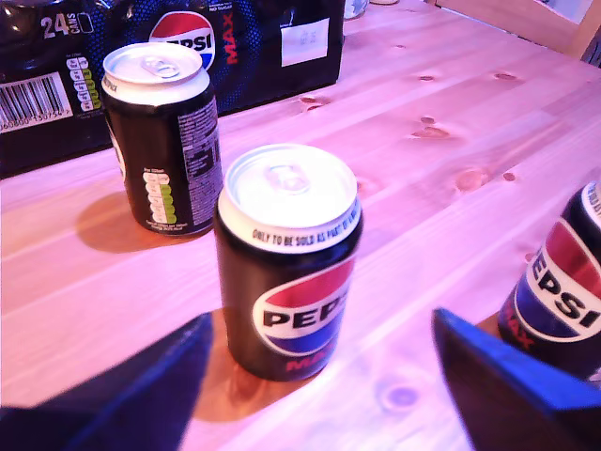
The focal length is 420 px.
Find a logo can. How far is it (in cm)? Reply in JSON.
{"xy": [286, 264], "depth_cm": 16.2}
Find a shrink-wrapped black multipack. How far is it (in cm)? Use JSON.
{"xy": [56, 85], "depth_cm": 32.0}
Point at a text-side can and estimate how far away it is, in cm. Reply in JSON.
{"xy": [563, 283], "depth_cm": 20.2}
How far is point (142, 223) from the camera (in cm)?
29.5
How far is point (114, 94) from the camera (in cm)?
23.2
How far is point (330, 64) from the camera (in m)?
0.479
